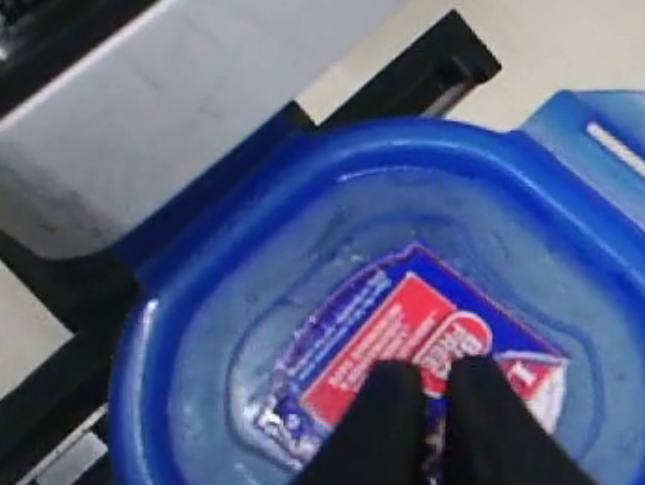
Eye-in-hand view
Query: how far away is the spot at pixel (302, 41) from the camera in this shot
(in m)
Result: 0.14 meters
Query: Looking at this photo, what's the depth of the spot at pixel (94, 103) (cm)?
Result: 13 centimeters
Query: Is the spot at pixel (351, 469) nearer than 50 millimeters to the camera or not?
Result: nope
